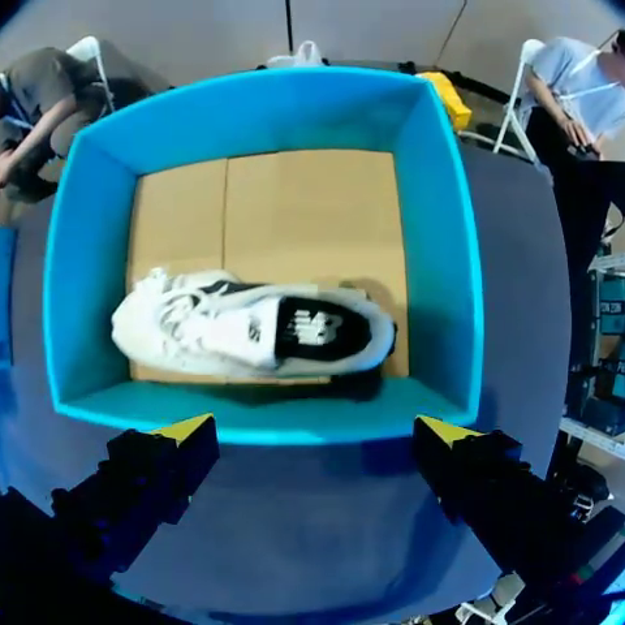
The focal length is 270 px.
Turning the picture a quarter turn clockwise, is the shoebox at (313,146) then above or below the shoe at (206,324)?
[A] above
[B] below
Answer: [B] below
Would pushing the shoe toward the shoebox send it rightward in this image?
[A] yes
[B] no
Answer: [A] yes
